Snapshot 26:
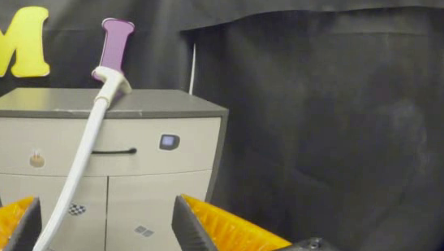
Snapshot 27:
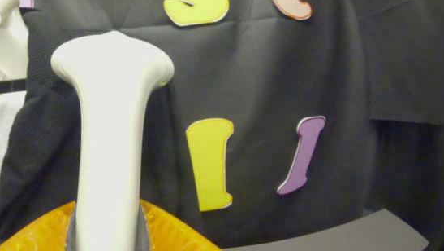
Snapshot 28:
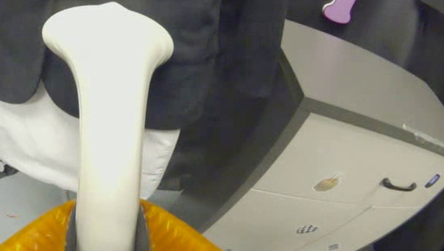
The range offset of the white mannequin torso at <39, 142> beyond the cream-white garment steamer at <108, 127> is 7 in.
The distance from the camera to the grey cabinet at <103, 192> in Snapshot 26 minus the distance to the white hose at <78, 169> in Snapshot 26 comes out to 5 in.
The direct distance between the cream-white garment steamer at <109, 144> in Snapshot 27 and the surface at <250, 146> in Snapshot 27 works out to 26 in.
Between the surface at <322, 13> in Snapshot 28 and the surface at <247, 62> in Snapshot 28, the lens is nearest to the surface at <247, 62> in Snapshot 28.
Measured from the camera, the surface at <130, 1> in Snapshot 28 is 8 in away.
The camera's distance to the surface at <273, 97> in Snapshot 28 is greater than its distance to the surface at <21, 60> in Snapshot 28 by 4 in.
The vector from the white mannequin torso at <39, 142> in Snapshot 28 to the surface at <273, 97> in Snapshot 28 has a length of 12 in.
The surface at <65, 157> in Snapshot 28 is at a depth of 12 in.
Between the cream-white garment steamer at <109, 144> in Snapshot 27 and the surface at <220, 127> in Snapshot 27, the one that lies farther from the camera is the surface at <220, 127> in Snapshot 27.
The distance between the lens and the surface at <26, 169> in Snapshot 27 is 8 in.
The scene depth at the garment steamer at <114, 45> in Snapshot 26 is 36 in.
